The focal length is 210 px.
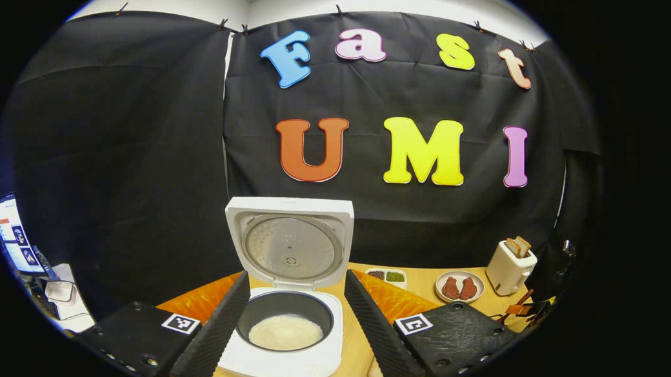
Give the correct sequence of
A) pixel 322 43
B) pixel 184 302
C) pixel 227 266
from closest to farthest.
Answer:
pixel 184 302 → pixel 322 43 → pixel 227 266

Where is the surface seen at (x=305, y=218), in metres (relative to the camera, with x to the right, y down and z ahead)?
(-0.047, 0.053, 0.319)

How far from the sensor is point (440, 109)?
0.694 meters

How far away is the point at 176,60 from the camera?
51.7 cm

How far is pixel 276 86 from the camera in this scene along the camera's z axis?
2.657 feet

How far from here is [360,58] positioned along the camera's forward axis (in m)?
0.717

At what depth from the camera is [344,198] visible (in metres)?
0.836

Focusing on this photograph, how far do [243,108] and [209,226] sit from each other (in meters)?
0.651

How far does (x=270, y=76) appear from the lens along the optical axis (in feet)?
2.634

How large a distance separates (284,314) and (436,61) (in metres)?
1.122

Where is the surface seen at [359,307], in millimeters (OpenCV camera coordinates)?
(18, 86, 112)

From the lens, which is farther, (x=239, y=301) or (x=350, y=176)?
(x=350, y=176)

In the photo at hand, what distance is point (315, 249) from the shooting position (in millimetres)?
350

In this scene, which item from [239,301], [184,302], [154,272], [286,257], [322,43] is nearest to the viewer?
[184,302]

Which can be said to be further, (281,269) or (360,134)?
(360,134)

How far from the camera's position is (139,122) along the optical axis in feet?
1.489

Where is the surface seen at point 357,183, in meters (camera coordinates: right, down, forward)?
(0.087, -0.023, 0.818)

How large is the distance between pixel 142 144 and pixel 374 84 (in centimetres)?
95.0

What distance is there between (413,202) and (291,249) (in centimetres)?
57.1

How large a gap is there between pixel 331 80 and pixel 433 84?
434mm

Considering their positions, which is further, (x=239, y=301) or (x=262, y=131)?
(x=262, y=131)

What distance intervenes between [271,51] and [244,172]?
0.710 metres

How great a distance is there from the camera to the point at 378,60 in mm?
700
